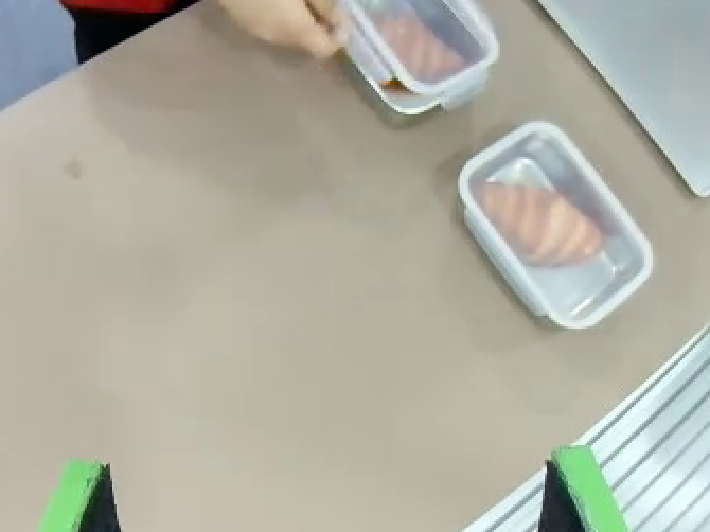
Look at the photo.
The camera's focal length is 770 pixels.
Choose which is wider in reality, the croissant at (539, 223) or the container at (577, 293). container
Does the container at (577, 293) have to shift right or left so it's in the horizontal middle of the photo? left
